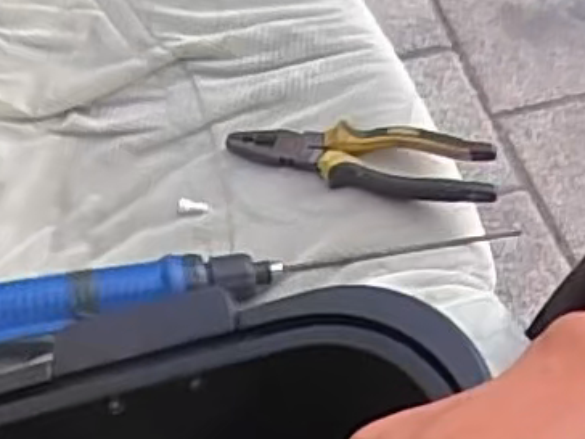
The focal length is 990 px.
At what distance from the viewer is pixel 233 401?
451mm

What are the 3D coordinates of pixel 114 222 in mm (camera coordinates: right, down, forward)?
(-128, 2, 733)

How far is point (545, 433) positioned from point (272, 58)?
1.667 feet

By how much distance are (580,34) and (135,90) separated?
732 mm

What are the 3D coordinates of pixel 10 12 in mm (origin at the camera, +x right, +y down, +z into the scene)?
(-231, -171, 826)

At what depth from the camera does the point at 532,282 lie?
1090 millimetres

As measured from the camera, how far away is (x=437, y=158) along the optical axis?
27.27 inches

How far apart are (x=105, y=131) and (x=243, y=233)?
0.530 feet

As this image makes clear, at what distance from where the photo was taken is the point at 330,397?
45.9cm

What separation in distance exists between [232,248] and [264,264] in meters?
0.037

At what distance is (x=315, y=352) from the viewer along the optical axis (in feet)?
1.402

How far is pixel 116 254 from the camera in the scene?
714mm

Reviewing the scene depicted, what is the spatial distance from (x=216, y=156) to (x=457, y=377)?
0.366 meters

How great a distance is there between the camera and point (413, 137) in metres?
0.699

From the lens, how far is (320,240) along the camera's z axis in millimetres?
675

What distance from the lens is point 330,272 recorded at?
2.182 ft

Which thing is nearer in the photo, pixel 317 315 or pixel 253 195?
pixel 317 315

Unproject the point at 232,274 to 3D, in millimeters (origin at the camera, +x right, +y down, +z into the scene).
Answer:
(-39, 35, 654)

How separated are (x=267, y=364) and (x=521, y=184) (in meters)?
0.813
